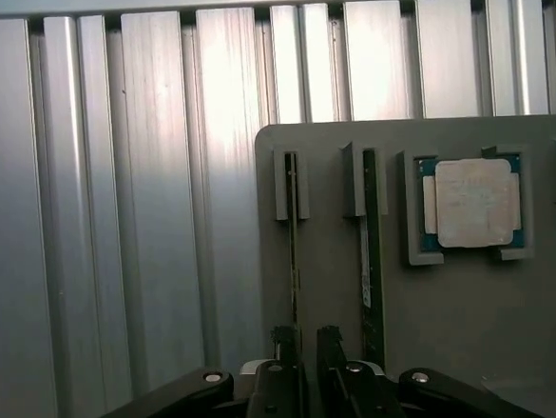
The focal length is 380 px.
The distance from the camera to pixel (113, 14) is 8.0 in.
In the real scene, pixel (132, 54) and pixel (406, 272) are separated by 7.3 in, point to point.
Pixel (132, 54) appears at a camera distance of 8.0 in.
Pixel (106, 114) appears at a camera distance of 7.9 in.
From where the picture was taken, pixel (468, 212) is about 7.1 in away.
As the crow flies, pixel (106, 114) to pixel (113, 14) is 2.1 in.
